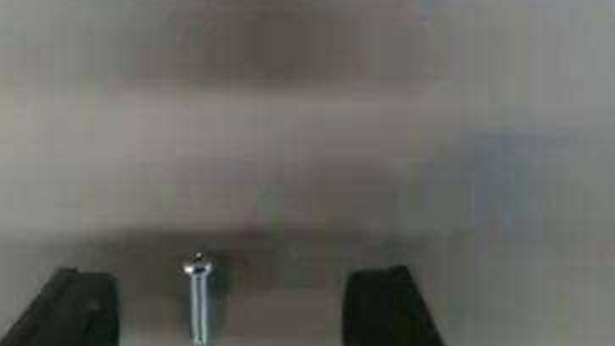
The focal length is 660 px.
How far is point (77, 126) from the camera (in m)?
0.189
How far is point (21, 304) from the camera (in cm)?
19.8
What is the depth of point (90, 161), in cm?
19.0
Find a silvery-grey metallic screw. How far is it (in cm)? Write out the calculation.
Pixel: (200, 270)
Edges: (199, 253), (199, 345)
Apparent size = 345 - 253 = 92 px
Physical size: about 2.9 cm
Depth = focal length * physical size / apparent size = 660 * 2.9 / 92 = 20.8 cm
